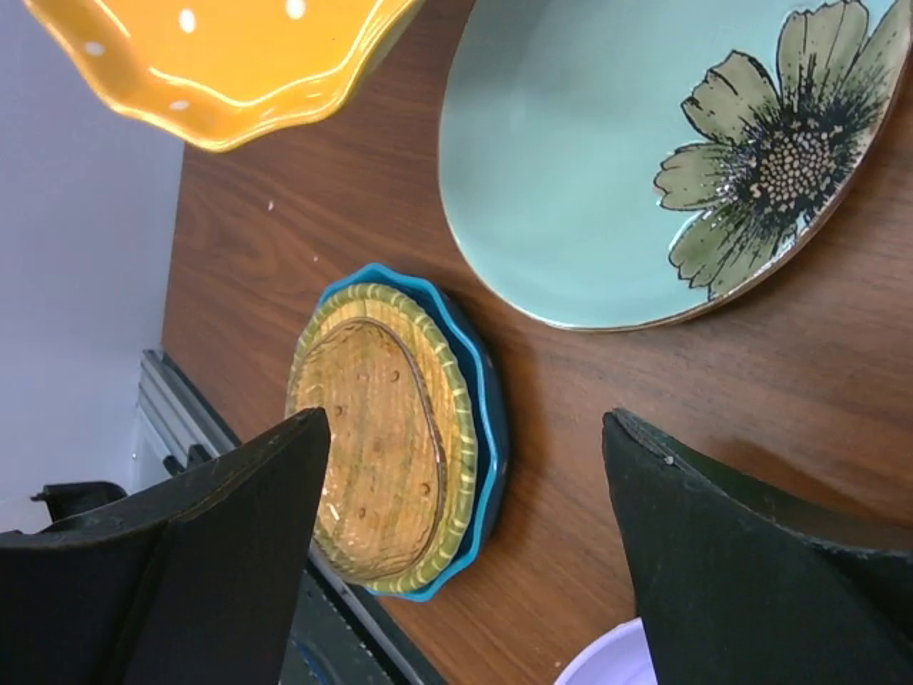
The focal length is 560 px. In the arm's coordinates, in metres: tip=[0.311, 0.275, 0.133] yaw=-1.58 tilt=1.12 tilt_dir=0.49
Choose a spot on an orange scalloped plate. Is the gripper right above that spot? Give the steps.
Orange scalloped plate: at (220, 74)
Where the gripper would land: (666, 402)
Gap right in the image: about -0.099 m
Gap up in the image: about 0.122 m
Image right, in the arm's axes = (cos(yaw), sin(yaw)) = (cos(-1.58), sin(-1.58)) = (-0.009, -1.000)
Image up, in the arm's axes = (-sin(yaw), cos(yaw)) = (1.000, -0.009)
Move = gap right * image right + gap up * image up = -0.099 * (-0.009, -1.000) + 0.122 * (1.000, -0.009) = (0.123, 0.098) m
Target = tip + move = (0.311, 0.275) + (0.123, 0.098) = (0.434, 0.373) m
Length of the move = sqrt(0.123^2 + 0.098^2) = 0.157 m
Lined up (within 0.02 m)? 0.157 >= 0.02, so no
